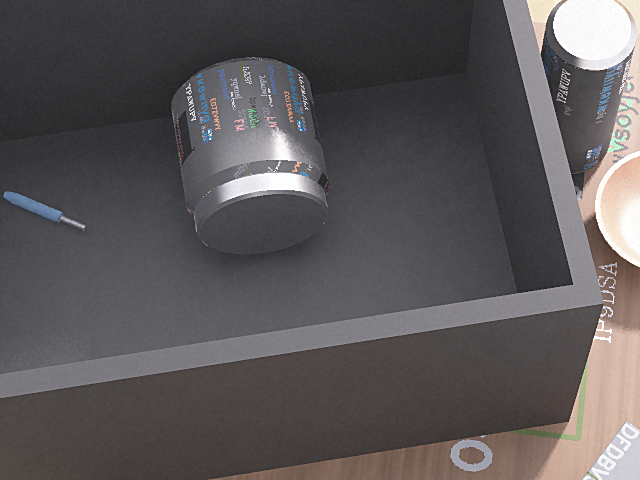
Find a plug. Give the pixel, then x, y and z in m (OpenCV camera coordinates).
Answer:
(41,209), at (-0.174, -0.019, 1.222)

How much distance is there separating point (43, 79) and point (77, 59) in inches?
1.12

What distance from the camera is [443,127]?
1.25 m

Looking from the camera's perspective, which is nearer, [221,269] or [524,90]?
[524,90]

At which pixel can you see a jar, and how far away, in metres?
(250, 155), 1.147 metres

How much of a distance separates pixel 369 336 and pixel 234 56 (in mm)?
270

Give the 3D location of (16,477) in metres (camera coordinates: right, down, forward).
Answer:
(-0.170, 0.133, 1.098)

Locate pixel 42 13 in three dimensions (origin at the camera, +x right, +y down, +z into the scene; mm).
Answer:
(-161, -131, 1132)

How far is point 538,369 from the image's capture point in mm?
1083

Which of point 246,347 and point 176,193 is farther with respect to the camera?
point 176,193

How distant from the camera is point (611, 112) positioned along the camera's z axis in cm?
118.3

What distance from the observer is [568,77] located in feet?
3.74

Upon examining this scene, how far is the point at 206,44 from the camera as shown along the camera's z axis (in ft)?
3.90

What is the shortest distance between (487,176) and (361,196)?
0.08 m

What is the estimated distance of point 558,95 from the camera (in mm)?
1162

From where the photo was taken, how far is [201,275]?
1209 mm

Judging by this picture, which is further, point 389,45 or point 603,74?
point 389,45

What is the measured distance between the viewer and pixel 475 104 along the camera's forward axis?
1253mm

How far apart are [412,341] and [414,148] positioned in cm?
25.6
